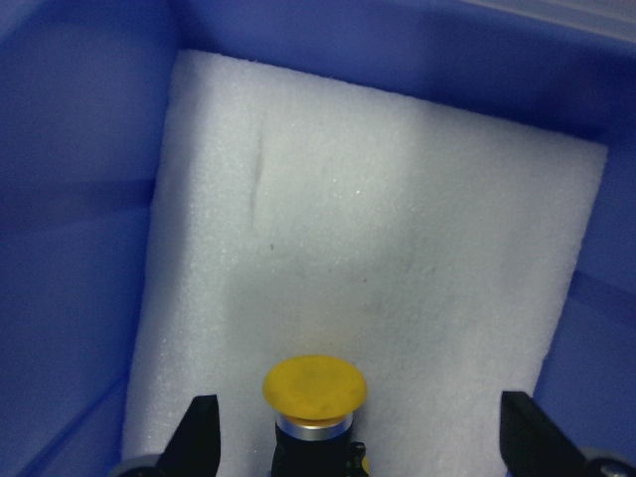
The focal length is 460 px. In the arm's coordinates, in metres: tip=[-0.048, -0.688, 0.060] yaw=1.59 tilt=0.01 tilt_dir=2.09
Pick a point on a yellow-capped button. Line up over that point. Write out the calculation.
Yellow-capped button: pixel (314, 387)
Spot straight below the gripper: (355, 398)
Gap right in the image ~ -0.015 m
Gap up in the image ~ 0.003 m
Image right, in the arm's axes = (cos(yaw), sin(yaw)) = (cos(1.59), sin(1.59)) = (-0.019, 1.000)
Image up, in the arm's axes = (-sin(yaw), cos(yaw)) = (-1.000, -0.019)
Move = gap right * image right + gap up * image up = -0.015 * (-0.019, 1.000) + 0.003 * (-1.000, -0.019) = (-0.003, -0.015) m
Target = tip + move = (-0.048, -0.688) + (-0.003, -0.015) = (-0.051, -0.703) m
Length of the move = sqrt((-0.003)**2 + (-0.015)**2) = 0.015 m
Lined up before the move (within 0.02 m)? 0.015 < 0.02, so yes
